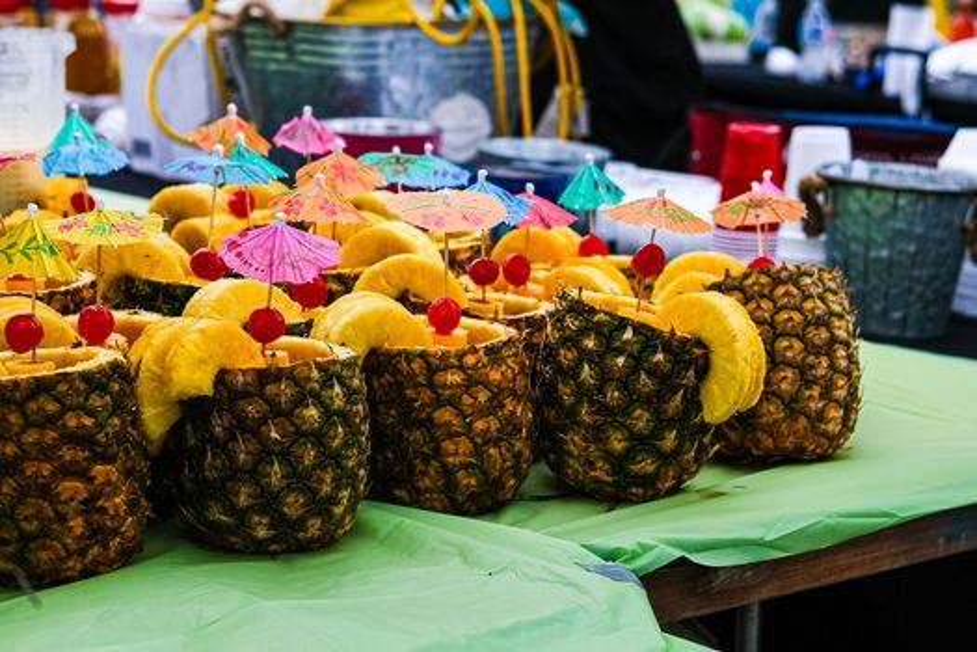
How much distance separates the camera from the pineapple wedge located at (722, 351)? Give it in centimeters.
155.1 centimeters.
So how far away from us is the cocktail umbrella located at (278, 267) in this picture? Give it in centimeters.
140.0 centimeters.
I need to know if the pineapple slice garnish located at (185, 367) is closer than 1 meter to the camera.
No.
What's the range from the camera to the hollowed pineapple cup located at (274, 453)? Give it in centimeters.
140.6 centimeters.
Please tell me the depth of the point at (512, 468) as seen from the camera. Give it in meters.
1.538 meters.
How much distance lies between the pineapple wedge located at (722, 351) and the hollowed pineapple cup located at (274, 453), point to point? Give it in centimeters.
35.2 centimeters.
